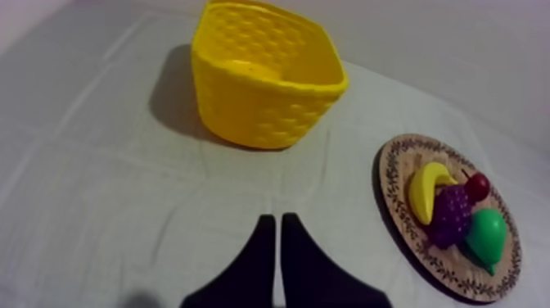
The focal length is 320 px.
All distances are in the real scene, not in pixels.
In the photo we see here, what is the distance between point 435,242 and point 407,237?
0.050m

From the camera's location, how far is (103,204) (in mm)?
284

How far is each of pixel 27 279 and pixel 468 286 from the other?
19.75 inches

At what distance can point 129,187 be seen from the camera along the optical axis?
0.308 meters

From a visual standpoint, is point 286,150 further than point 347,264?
Yes

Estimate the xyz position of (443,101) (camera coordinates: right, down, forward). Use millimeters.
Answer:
(447, -145, 746)

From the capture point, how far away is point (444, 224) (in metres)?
0.367

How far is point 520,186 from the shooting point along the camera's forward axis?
61.2cm

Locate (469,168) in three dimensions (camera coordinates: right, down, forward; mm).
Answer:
(384, 23, 540)

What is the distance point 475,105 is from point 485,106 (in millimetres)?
43

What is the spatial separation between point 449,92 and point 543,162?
51.7cm

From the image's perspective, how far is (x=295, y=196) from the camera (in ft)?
1.231

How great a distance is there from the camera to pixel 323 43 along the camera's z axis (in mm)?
458

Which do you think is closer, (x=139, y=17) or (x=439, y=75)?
(x=139, y=17)

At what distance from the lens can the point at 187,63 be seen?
0.500 meters

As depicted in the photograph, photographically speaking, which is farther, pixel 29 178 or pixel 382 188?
pixel 382 188

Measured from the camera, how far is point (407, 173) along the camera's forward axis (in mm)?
461
